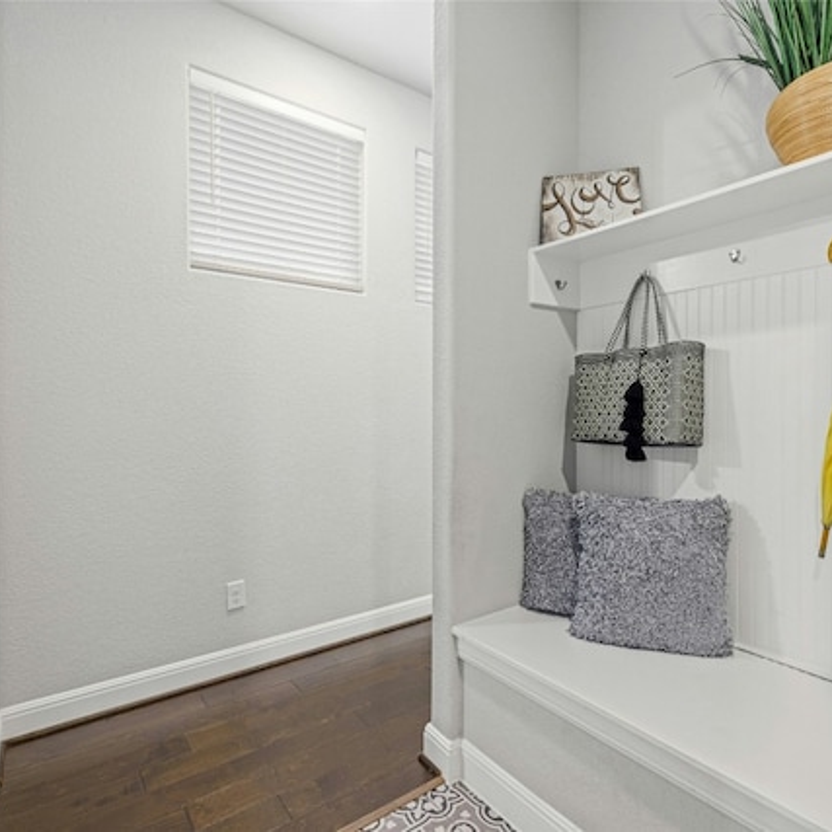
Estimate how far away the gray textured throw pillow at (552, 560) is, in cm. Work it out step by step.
Edges: (551, 489), (548, 613)
Physical size ~ 38.5 cm
Size in pixels = sqrt((551 - 548)**2 + (613 - 489)**2) = 124 px
Focal length ~ 550 px
Distance = focal length * physical size / size in pixels = 550 * 38.5 / 124 = 170.8 cm
